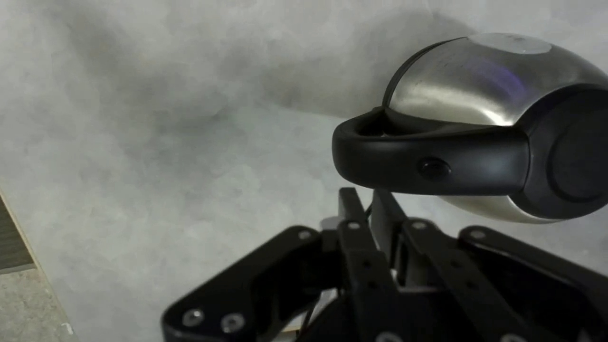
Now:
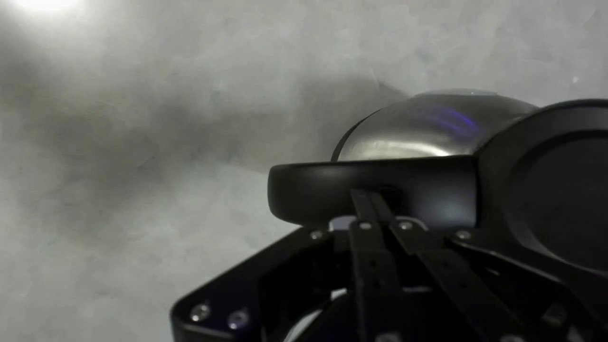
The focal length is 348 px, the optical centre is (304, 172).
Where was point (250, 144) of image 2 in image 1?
[307, 88]
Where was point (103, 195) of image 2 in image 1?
[188, 143]
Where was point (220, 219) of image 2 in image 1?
[287, 157]
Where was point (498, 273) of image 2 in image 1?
on the gripper
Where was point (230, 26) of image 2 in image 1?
out of view
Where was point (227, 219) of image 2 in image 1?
[293, 156]
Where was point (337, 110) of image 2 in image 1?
[389, 47]
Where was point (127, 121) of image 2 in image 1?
[197, 77]
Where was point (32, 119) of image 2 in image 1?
[120, 83]
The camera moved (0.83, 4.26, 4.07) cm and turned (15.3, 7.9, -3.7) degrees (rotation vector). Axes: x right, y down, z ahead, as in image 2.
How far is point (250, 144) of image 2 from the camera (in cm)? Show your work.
In image 1: (307, 88)
Lens distortion: small
Corrected for the turn = (307, 88) rotated by (-15.3, -7.9, 3.7) degrees = (261, 181)
Parallax in y = 181 − 144 = 37 px
Pixels from centre = 181 − 172 = 9 px
Depth = (focal length × move down − pixels from centre × move ahead) ÷ parallax = (348 × 4.26 − 9 × 4.07) ÷ 37 = (1482.48 − 36.63) ÷ 37 = 1445.85 ÷ 37 = 39.1 cm
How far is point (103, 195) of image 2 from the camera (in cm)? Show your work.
In image 1: (188, 143)
Lens distortion: small
Corrected for the turn = (188, 143) rotated by (-15.3, -7.9, 3.7) degrees = (129, 228)
Parallax in y = 228 − 195 = 33 px
Pixels from centre = 228 − 172 = 56 px
Depth = (focal length × move down − pixels from centre × move ahead) ÷ parallax = (348 × 4.26 − 56 × 4.07) ÷ 33 = (1482.48 − 227.92) ÷ 33 = 1254.56 ÷ 33 = 38.0 cm
